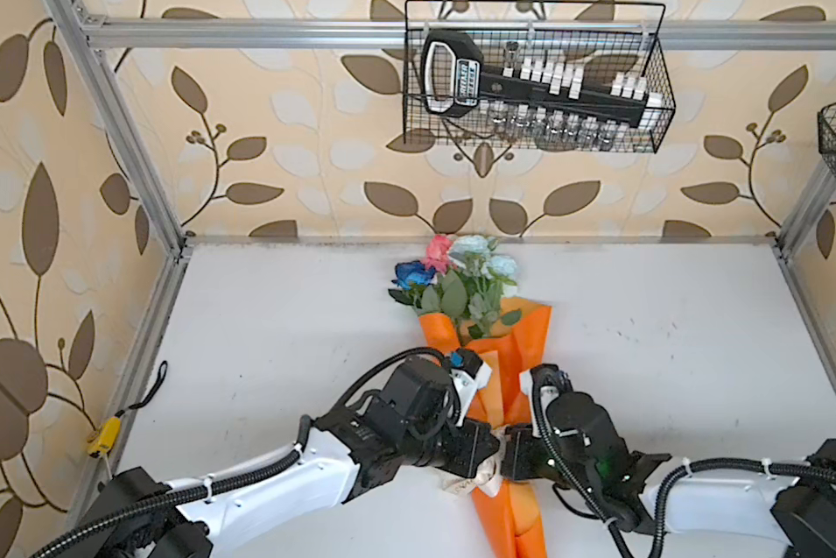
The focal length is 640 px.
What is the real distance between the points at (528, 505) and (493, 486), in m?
0.050
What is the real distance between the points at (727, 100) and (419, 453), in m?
0.756
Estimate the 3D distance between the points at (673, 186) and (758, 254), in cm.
22.3
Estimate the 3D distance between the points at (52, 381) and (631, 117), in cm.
87.4
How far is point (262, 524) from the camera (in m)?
0.521
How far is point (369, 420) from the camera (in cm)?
68.5
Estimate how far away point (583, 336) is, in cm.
110.6
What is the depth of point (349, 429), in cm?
64.2
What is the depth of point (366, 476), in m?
0.623
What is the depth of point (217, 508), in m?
0.485
